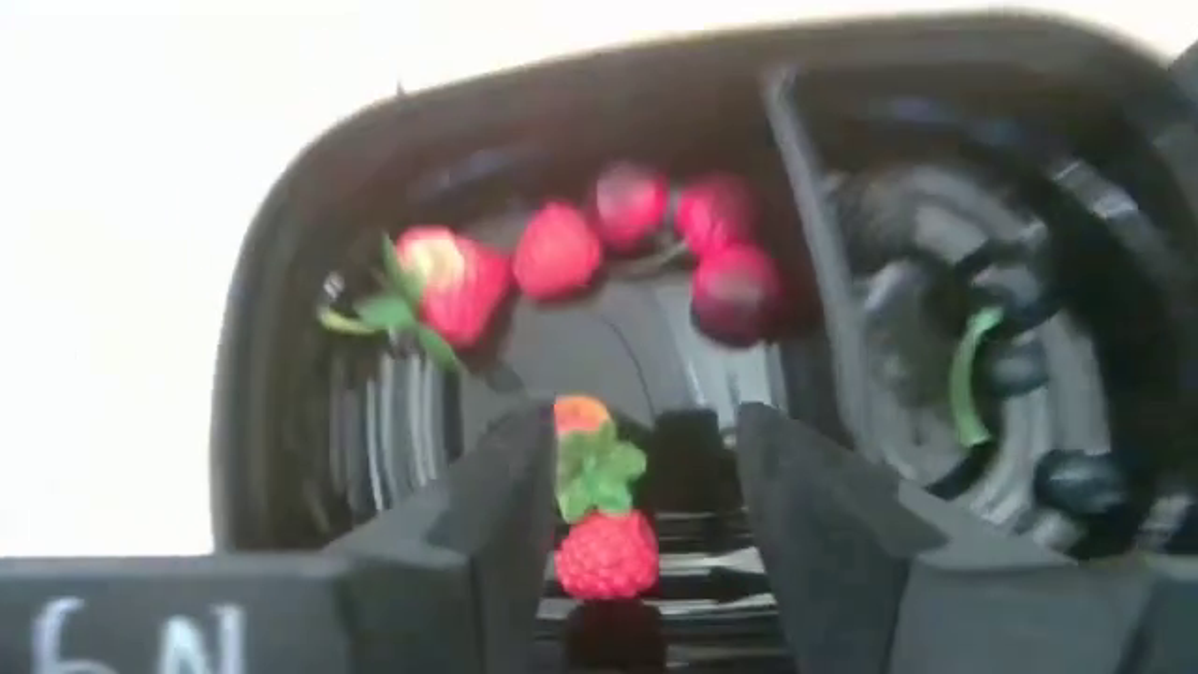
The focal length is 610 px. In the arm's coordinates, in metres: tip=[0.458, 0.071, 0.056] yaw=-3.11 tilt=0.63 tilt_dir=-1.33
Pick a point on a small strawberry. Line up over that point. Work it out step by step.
Small strawberry: pixel (603, 549)
Spot straight below the gripper: (672, 462)
Gap right in the picture ≈ -0.017 m
Gap up in the picture ≈ -0.022 m
Picture right, in the arm's axes = (cos(yaw), sin(yaw)) = (cos(-3.11), sin(-3.11)) = (-1.000, -0.032)
Picture up, in the arm's axes = (-sin(yaw), cos(yaw)) = (0.032, -1.000)
Move = gap right * picture right + gap up * picture up = -0.017 * (-1.000, -0.032) + (-0.022) * (0.032, -1.000) = (0.016, 0.023) m
Target = tip + move = (0.458, 0.071) + (0.016, 0.023) = (0.474, 0.094) m
Length of the move = sqrt(0.016^2 + 0.023^2) = 0.028 m
Lined up before moving (within 0.02 m)? 0.028 >= 0.02, so no
